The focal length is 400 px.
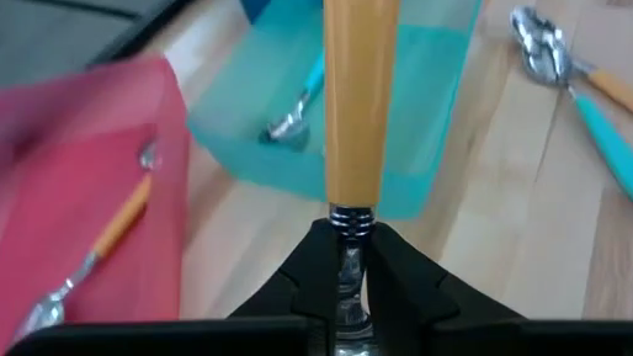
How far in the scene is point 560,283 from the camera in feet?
0.835

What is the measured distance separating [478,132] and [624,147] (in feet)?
0.335

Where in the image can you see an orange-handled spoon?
(349, 68)

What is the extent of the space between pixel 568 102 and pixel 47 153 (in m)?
0.484

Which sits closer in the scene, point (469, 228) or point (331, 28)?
point (331, 28)

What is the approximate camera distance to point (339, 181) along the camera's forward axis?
0.093 meters

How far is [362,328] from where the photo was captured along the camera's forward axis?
102mm

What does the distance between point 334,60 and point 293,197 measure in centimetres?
24.2

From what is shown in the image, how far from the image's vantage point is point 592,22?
38.8 centimetres

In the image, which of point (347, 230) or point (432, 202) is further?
point (432, 202)

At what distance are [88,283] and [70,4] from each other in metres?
2.583

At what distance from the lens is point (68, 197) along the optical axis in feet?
1.157

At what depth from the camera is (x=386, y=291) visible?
0.249ft

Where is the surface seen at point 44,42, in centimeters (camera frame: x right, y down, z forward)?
(-144.3, -72.0, 207.8)

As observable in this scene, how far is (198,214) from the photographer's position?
32.4 centimetres

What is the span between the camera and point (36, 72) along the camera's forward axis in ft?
6.337

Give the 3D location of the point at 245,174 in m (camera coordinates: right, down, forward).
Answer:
(-0.057, -0.003, 0.323)

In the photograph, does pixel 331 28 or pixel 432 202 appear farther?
pixel 432 202
